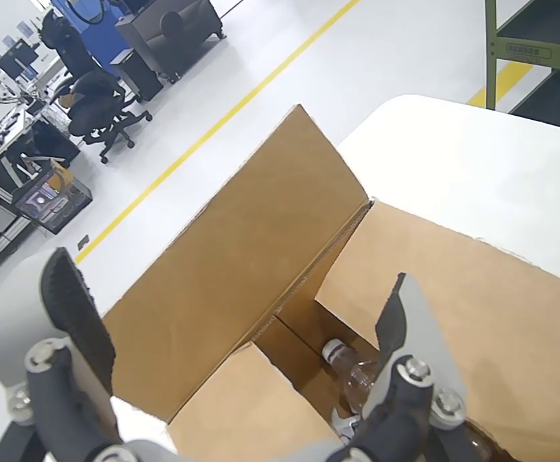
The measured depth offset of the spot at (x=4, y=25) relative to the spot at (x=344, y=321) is 3.5 meters.
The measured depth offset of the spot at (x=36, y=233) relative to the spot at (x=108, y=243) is 0.6 meters.
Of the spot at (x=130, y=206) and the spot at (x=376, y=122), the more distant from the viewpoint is the spot at (x=130, y=206).
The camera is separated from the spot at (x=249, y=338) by 0.3 meters.
